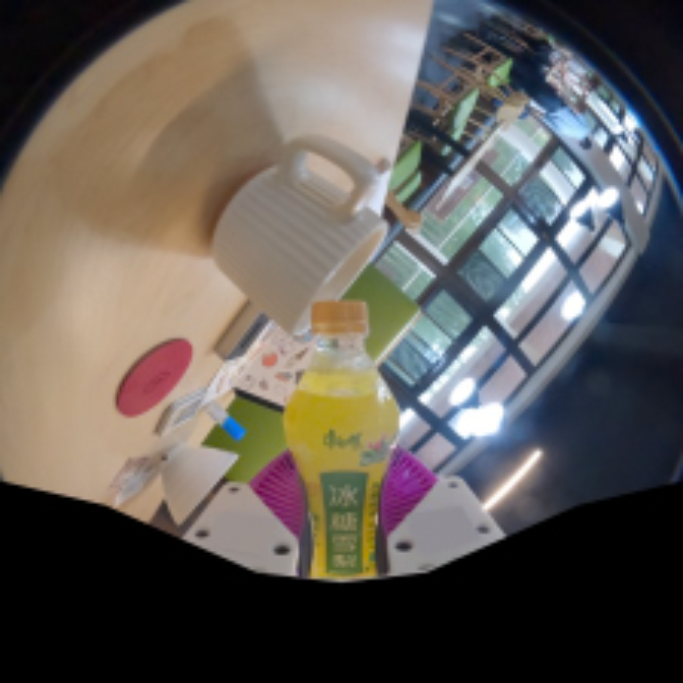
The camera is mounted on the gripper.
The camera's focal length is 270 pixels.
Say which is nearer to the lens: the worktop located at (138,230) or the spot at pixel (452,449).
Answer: The worktop located at (138,230).
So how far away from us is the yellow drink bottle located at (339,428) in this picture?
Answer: 95 mm.
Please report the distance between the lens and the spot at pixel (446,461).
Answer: 3125 mm.
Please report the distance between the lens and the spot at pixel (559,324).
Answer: 2727 mm.
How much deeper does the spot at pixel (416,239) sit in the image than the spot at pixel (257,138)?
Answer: 2857 mm.
